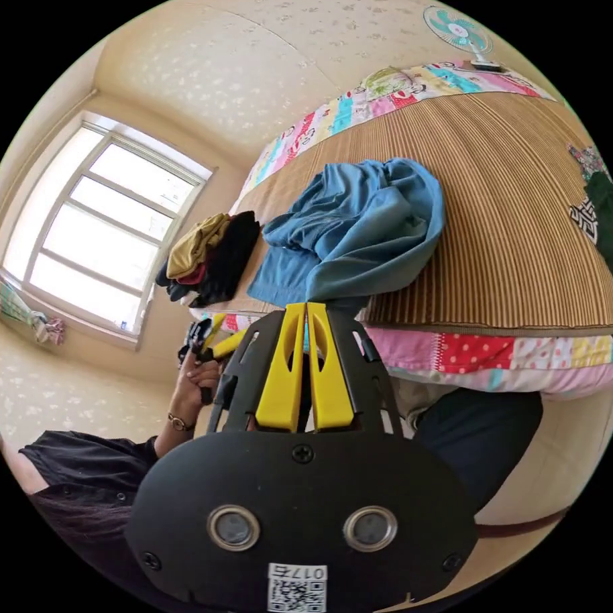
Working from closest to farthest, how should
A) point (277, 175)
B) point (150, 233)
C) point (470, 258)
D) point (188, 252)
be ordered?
point (470, 258) → point (188, 252) → point (277, 175) → point (150, 233)

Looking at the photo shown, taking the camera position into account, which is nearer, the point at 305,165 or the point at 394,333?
the point at 394,333

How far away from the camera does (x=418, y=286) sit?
265mm

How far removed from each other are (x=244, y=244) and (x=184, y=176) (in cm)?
183.9

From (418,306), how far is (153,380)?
206.2cm

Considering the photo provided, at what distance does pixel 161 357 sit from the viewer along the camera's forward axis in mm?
1409

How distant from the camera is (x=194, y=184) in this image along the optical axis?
1.68 m

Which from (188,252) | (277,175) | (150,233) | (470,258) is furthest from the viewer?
(150,233)

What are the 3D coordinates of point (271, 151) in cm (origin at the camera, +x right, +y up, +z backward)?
(-29.6, 132.5, -128.9)

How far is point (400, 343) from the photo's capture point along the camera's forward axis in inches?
10.56

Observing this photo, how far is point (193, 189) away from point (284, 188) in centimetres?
170.4

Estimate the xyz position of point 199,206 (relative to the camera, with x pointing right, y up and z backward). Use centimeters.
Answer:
(-106.1, 99.7, -155.5)

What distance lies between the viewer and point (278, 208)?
2.360ft

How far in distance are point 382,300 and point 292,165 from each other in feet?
2.96

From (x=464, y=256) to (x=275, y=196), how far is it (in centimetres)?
81.6

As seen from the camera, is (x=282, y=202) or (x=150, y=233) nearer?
(x=282, y=202)

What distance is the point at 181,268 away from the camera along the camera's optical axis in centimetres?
69.2

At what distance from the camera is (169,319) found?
143.9cm

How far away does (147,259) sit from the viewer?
1441 mm

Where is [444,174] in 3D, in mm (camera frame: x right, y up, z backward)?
(285, 272, -270)

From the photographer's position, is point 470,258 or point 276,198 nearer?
point 470,258

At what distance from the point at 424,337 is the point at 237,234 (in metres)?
0.76

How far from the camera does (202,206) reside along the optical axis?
157.7cm
